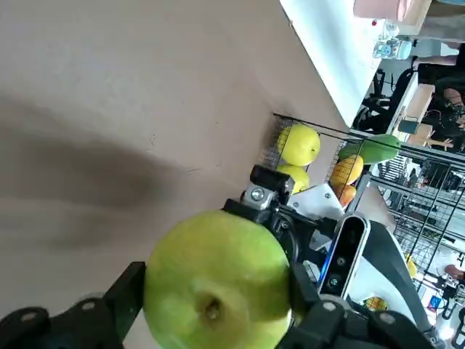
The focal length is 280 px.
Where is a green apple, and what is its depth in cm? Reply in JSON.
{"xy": [216, 294], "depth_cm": 12.5}
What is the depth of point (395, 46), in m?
1.075
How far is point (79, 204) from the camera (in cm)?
43.5
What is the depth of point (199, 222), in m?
0.143
